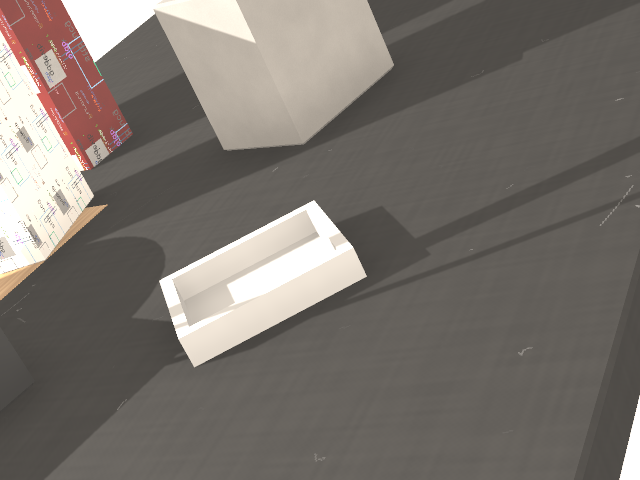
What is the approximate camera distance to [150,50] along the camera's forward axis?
1224 millimetres

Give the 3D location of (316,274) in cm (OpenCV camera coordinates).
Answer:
(-0.2, 1.7, 54.6)

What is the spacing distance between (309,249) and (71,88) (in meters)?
0.385

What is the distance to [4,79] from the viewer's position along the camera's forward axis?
78.2 centimetres

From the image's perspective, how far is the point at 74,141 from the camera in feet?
2.973

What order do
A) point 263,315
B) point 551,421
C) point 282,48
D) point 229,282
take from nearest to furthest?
point 551,421
point 263,315
point 229,282
point 282,48

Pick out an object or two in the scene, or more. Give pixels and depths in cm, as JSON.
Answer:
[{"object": "tray", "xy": [254, 273], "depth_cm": 60.3}]

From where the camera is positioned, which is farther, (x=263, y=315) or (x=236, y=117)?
(x=236, y=117)

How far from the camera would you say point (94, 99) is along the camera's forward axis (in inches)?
36.43

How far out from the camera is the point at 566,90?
650mm

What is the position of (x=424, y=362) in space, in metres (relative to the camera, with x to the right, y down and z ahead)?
(0.043, 0.051, 0.465)

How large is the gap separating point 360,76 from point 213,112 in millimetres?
107

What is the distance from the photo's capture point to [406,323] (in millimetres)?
498

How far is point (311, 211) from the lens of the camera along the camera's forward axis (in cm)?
60.6

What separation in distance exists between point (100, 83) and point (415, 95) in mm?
308

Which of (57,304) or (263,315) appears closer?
(263,315)

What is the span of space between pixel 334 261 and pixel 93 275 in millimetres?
222

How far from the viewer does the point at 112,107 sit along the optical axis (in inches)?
37.01
